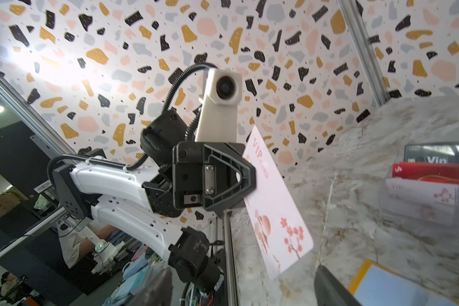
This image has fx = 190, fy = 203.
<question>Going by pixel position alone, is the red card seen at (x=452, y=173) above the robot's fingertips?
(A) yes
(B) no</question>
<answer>(A)</answer>
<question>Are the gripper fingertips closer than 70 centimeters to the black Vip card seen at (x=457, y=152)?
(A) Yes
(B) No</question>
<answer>(A)</answer>
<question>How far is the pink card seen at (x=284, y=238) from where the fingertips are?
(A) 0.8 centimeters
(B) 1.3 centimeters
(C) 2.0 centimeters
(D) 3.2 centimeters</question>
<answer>(D)</answer>
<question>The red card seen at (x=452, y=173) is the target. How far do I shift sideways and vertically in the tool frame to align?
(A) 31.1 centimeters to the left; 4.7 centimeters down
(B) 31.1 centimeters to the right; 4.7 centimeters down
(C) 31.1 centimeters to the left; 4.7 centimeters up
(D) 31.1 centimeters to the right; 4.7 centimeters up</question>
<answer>(B)</answer>
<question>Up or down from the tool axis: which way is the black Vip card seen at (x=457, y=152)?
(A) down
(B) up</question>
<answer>(A)</answer>
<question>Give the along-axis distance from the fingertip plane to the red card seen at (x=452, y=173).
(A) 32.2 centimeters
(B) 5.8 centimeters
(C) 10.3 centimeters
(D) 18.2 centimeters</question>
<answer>(D)</answer>
